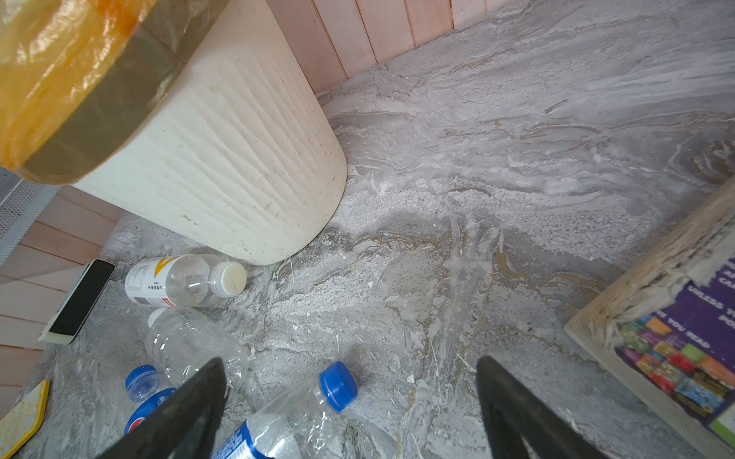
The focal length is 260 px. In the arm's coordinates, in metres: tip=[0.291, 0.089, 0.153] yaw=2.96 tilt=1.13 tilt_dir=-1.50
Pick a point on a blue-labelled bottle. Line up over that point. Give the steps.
Blue-labelled bottle: at (286, 421)
Spot straight below the gripper: (430, 392)
Offset right in the picture ≈ -0.104 m
Offset up in the picture ≈ -0.016 m
Picture right, in the arm's axes = (cos(yaw), sin(yaw)) = (cos(2.96), sin(2.96)) = (-0.984, 0.181)
Picture up, in the arm's axes = (-sin(yaw), cos(yaw)) = (-0.181, -0.984)
Move = offset right × picture right + offset up × picture up = -0.104 × (-0.984, 0.181) + (-0.016) × (-0.181, -0.984) = (0.105, -0.003) m
Goal = tip + move = (0.291, 0.089) + (0.105, -0.003) = (0.396, 0.086) m
Length of the move = √(0.105² + (-0.003)²) = 0.105 m
Lined up already (within 0.02 m)? 0.105 ≥ 0.02, so no
